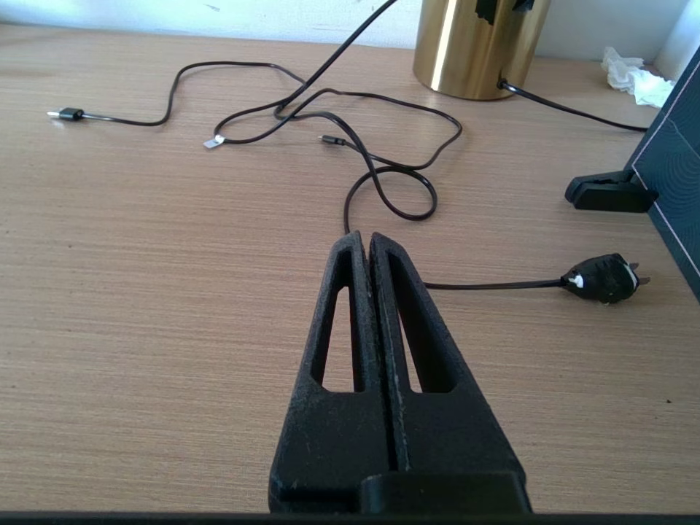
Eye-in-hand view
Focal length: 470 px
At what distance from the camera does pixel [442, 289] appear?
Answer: 32.0 cm
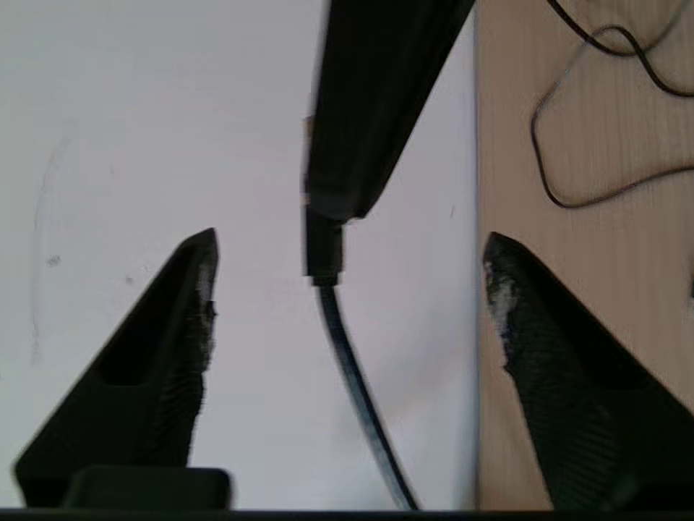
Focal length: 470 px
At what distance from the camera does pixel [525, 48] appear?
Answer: 49.5 cm
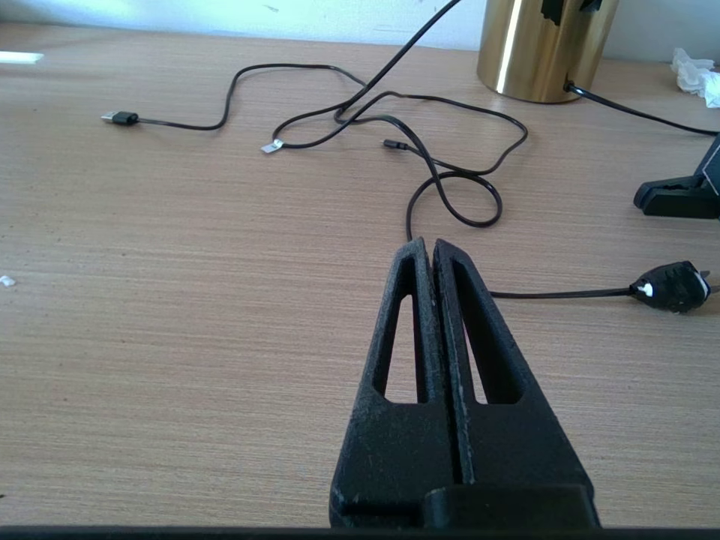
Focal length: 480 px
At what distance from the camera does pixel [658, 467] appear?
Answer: 23.5 cm
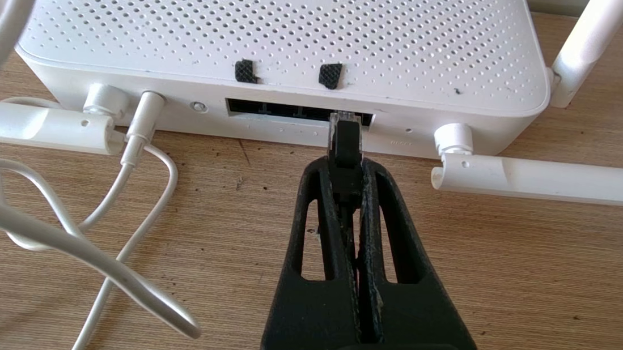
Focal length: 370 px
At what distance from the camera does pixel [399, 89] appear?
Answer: 13.4 cm
